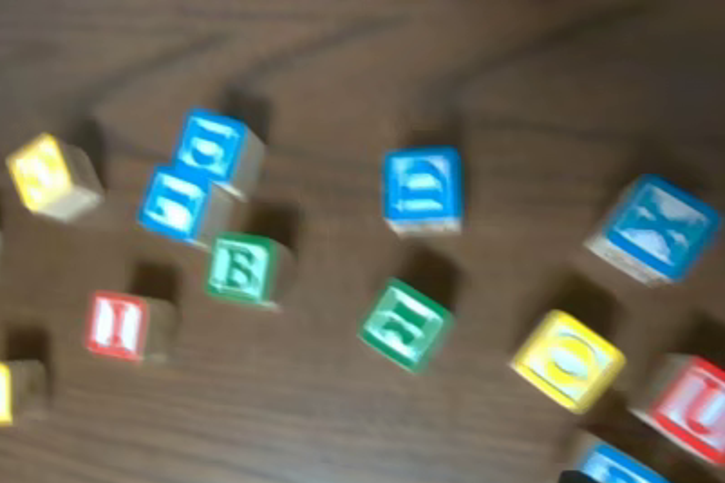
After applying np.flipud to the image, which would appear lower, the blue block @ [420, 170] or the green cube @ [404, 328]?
the blue block
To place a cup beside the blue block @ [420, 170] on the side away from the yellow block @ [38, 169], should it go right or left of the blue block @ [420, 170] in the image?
right
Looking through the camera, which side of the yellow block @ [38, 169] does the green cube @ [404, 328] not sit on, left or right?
left
